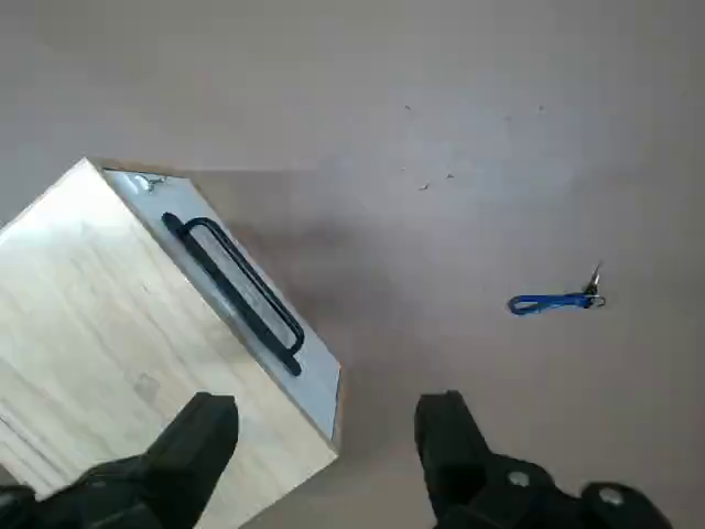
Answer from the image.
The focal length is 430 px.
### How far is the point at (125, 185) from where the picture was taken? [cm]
38.7 centimetres

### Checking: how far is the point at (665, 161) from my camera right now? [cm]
54.2 centimetres

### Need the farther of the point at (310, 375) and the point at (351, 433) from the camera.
the point at (351, 433)

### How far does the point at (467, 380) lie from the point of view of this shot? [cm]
59.8 centimetres

